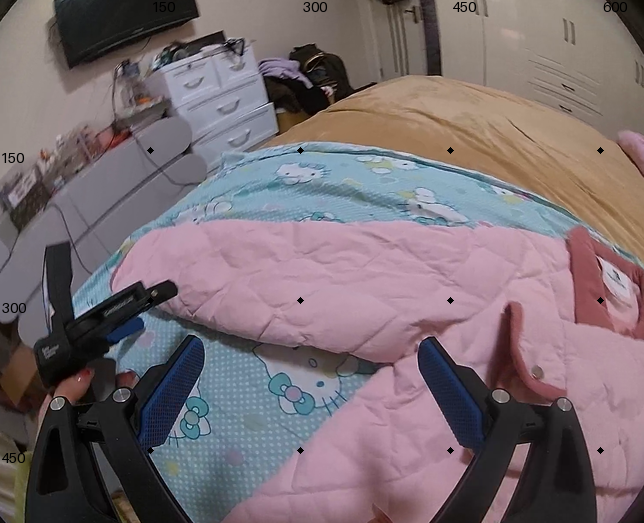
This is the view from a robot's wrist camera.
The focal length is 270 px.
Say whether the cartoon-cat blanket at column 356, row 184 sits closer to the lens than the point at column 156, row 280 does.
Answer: No.
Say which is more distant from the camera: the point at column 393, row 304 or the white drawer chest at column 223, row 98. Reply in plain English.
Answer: It would be the white drawer chest at column 223, row 98.
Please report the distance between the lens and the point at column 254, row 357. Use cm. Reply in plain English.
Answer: 25 centimeters.
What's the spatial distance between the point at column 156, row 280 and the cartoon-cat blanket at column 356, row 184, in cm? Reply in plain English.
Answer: About 34 centimeters apart.
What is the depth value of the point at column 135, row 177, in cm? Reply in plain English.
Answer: The depth is 82 centimeters.
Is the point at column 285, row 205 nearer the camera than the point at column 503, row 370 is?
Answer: No.
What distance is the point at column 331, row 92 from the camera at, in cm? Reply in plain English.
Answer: Maybe 152 centimeters.
